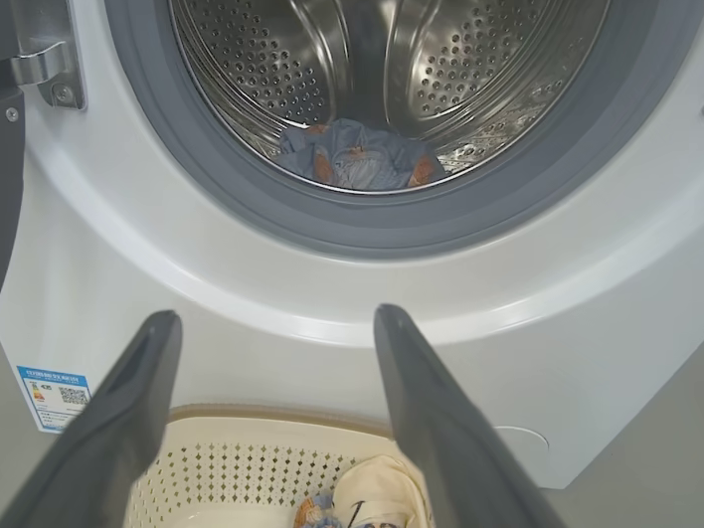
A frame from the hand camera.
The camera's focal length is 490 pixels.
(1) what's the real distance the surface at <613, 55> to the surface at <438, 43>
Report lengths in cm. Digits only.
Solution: 30.1
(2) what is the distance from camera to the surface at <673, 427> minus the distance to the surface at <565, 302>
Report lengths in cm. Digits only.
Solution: 29.2
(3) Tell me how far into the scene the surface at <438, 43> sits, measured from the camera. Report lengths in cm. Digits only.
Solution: 55.8
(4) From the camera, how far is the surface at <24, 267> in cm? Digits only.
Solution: 33.3
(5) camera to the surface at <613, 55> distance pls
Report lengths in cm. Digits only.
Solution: 29.2
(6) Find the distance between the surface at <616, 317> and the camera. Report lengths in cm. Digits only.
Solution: 38.5
